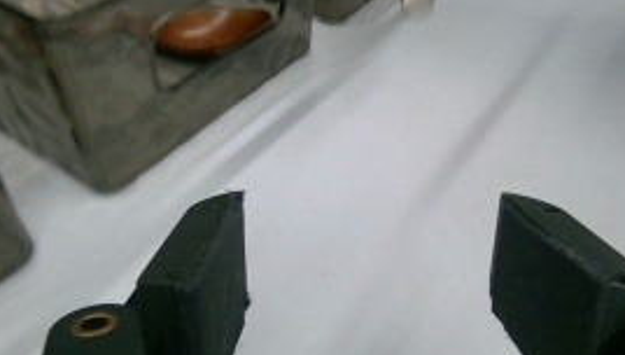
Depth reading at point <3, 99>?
Looks like 20.6 cm.

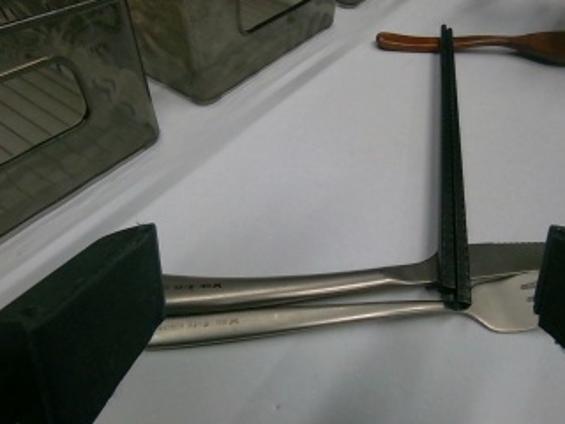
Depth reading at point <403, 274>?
Looks like 16.1 cm.

